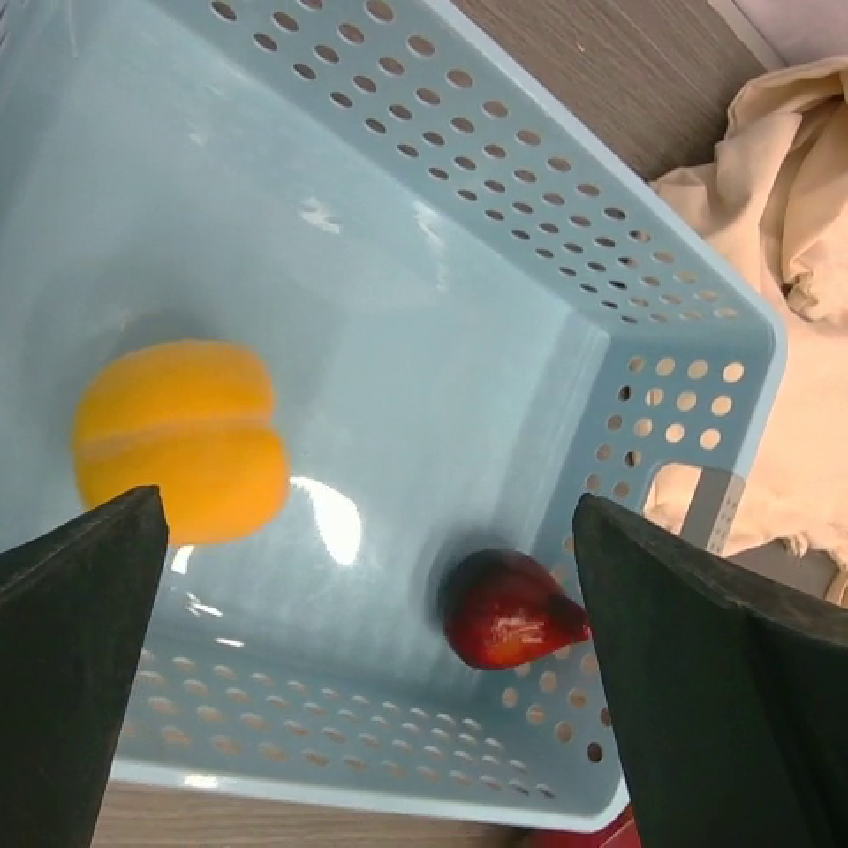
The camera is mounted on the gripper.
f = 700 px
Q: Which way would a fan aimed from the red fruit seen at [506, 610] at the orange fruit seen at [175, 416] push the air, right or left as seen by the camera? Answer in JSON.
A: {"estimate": "left"}
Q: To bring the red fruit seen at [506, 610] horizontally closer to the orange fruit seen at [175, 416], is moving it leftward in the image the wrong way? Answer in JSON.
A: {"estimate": "no"}
